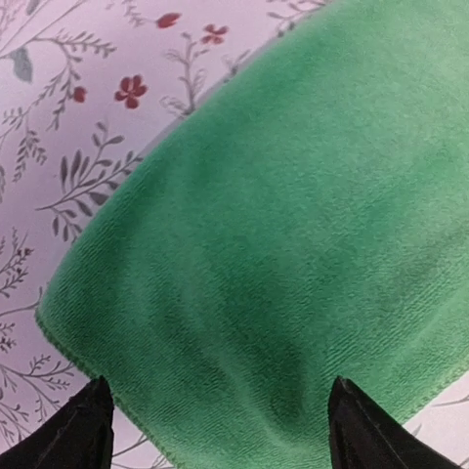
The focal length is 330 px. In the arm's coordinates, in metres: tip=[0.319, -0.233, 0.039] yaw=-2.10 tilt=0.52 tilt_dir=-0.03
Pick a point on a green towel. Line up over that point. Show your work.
Green towel: pixel (332, 224)
Where the gripper would land: (240, 366)
Offset right in the picture ≈ 0.033 m
Offset up in the picture ≈ 0.054 m
Picture right, in the arm's axes = (cos(yaw), sin(yaw)) = (cos(-2.10), sin(-2.10)) = (-0.505, -0.863)
Picture up, in the arm's axes = (-sin(yaw), cos(yaw)) = (0.863, -0.505)
Move = offset right × picture right + offset up × picture up = 0.033 × (-0.505, -0.863) + 0.054 × (0.863, -0.505) = (0.030, -0.056) m
New position = tip + move = (0.319, -0.233) + (0.030, -0.056) = (0.349, -0.289) m
Length of the move = √(0.030² + (-0.056)²) = 0.064 m
Lined up to begin with (within 0.02 m)? 0.064 ≥ 0.02, so no
